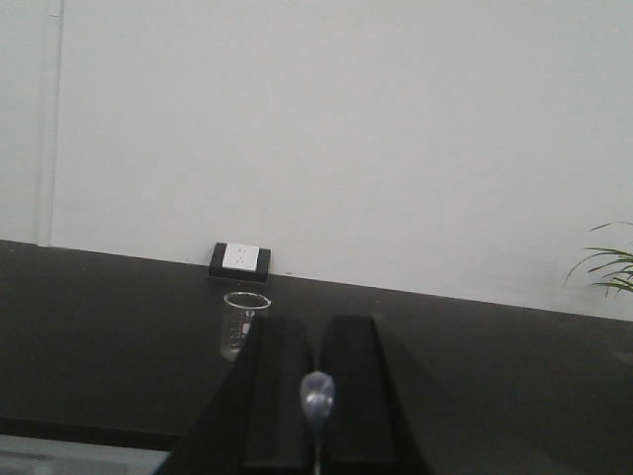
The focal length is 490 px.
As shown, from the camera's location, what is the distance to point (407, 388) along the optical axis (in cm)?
8.9

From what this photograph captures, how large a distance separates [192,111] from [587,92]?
105.4 centimetres

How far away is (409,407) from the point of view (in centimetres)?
8.3

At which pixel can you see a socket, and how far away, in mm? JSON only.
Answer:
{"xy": [240, 261], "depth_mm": 1273}

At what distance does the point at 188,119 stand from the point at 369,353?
1.241 meters

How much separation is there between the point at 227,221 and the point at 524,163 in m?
0.823

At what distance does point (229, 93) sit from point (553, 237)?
3.193 ft

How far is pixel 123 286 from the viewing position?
107.2cm

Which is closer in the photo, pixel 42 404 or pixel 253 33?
pixel 42 404

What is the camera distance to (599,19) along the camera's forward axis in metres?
1.296

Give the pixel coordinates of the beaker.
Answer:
(244, 326)

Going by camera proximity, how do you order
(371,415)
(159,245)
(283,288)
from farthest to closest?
(159,245)
(283,288)
(371,415)

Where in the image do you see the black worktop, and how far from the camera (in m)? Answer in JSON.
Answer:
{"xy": [99, 335], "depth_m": 0.821}

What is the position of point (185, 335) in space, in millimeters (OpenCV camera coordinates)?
(-230, 202, 870)

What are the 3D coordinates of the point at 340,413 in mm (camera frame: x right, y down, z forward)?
(5, 34, 86)

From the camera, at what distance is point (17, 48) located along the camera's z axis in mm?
1214

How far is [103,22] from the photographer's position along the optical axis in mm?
1216

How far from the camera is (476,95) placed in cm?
129.8

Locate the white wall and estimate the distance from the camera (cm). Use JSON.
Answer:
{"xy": [397, 128], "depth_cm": 129.5}

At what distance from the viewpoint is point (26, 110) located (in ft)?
4.058

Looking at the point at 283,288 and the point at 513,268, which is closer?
the point at 283,288
